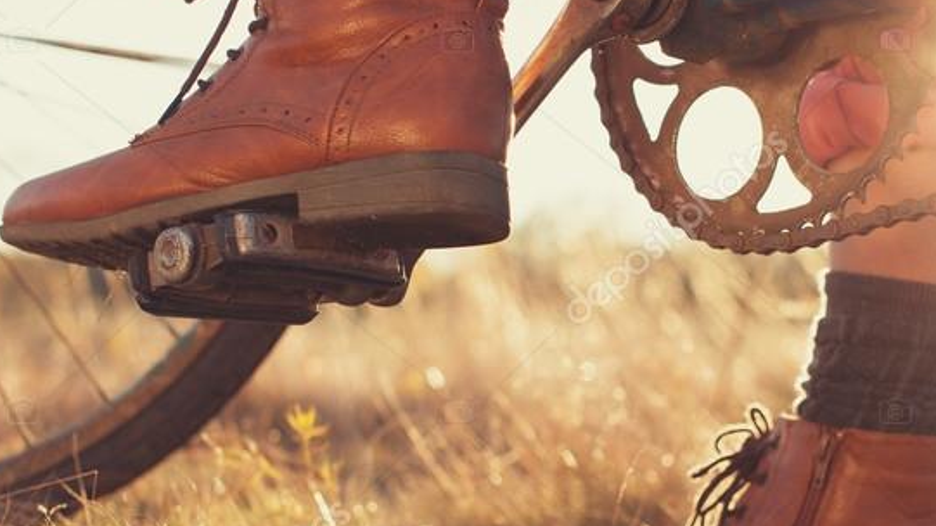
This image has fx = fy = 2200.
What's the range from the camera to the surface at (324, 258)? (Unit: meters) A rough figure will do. approx. 1.03 meters
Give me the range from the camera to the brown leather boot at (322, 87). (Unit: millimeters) approx. 1027 millimeters
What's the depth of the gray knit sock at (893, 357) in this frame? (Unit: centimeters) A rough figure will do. approx. 110 centimeters
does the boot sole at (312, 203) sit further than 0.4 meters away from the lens yes
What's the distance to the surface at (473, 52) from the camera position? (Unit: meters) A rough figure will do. approx. 1.03 meters
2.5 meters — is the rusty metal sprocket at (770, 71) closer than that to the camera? yes
